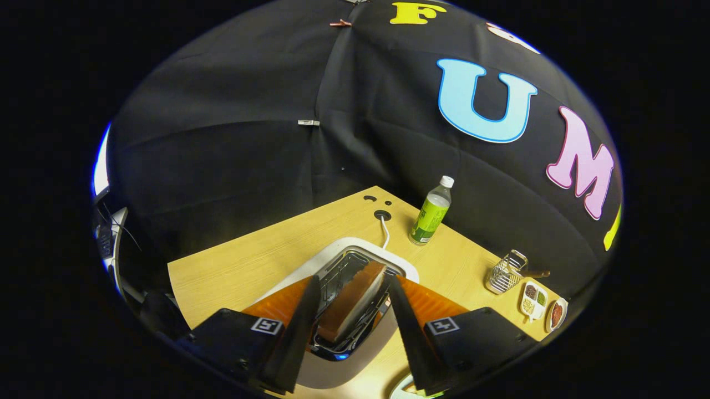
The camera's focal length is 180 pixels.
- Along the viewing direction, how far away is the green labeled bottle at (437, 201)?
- The green labeled bottle at (437, 201) sits about 15.1 inches away.
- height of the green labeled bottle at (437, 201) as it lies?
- Its top is 8.0 inches up.
